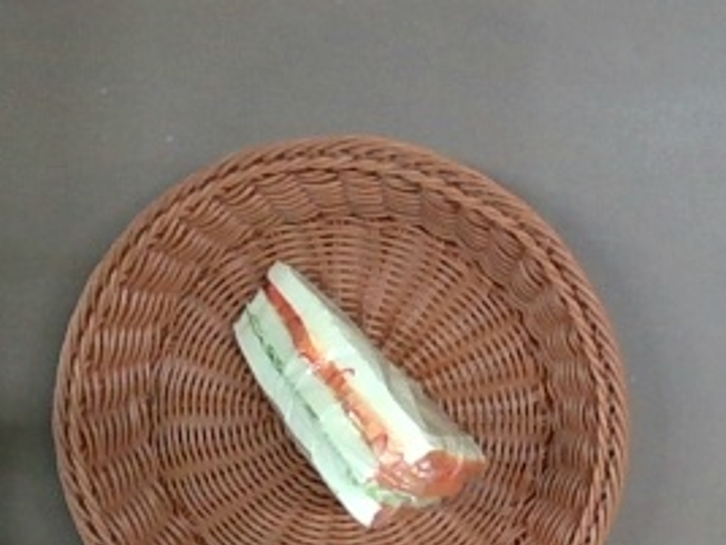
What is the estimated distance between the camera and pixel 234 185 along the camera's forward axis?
1.789 ft

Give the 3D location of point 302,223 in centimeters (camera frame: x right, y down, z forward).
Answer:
(-3.1, -2.4, 57.1)

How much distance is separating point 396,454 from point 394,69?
0.732 ft

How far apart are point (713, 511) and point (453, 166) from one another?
0.803 ft

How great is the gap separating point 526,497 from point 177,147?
26.9 centimetres

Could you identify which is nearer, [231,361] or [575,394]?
[575,394]

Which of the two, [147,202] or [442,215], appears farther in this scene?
[147,202]

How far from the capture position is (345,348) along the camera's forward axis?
0.50 m

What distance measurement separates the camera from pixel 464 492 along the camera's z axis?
0.57m

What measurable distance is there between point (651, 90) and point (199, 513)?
1.110 ft

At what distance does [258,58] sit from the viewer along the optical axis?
59.1 centimetres

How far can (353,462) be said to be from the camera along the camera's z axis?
1.541ft

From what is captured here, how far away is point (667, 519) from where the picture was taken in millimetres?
574

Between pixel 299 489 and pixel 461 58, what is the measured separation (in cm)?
25.0

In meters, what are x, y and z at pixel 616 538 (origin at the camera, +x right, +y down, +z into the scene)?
(0.145, 0.151, 0.576)

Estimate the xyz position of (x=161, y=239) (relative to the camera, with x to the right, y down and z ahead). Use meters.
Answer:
(-0.101, -0.015, 0.551)

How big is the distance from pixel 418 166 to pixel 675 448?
0.21 meters

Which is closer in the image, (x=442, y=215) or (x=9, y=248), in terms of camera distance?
(x=442, y=215)

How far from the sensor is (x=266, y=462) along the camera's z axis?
58.2cm

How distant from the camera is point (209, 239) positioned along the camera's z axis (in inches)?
22.35

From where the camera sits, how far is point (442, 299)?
56.9cm
